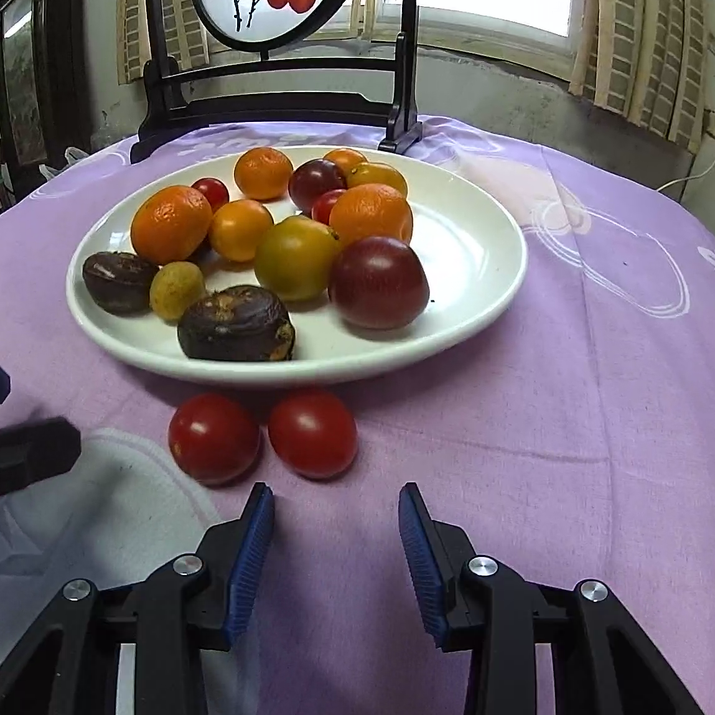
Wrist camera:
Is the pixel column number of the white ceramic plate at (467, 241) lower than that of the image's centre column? no
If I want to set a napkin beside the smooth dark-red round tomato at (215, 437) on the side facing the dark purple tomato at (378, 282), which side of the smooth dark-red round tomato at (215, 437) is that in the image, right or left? right
